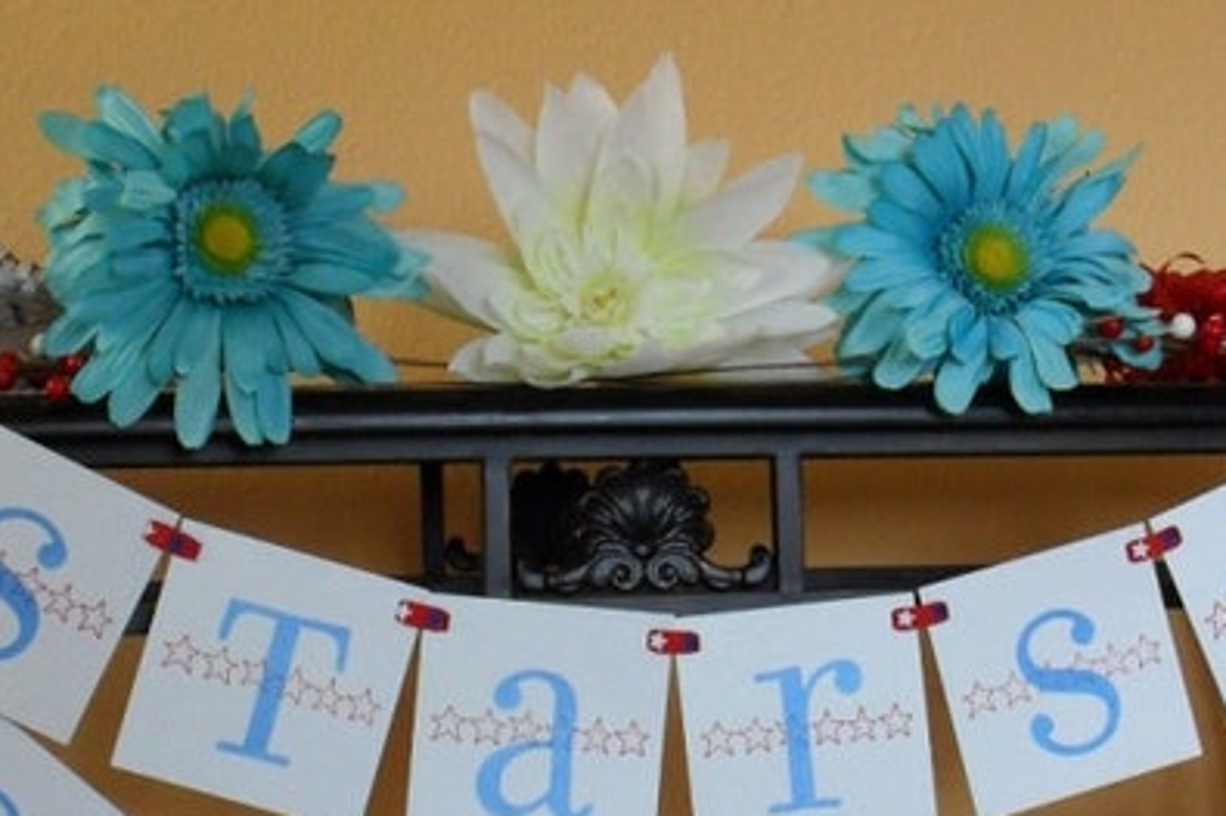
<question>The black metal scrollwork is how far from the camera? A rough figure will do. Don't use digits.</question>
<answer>One hundred twenty centimetres.</answer>
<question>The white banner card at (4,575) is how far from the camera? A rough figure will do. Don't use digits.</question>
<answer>One hundred fifteen centimetres.</answer>
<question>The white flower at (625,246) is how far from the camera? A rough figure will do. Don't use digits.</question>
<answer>One hundred nineteen centimetres.</answer>
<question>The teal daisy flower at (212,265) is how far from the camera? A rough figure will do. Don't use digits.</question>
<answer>One hundred fourteen centimetres.</answer>
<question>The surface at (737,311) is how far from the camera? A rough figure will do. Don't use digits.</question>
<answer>One hundred twenty centimetres.</answer>
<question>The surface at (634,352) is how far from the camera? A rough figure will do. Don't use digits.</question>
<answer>One hundred eighteen centimetres.</answer>
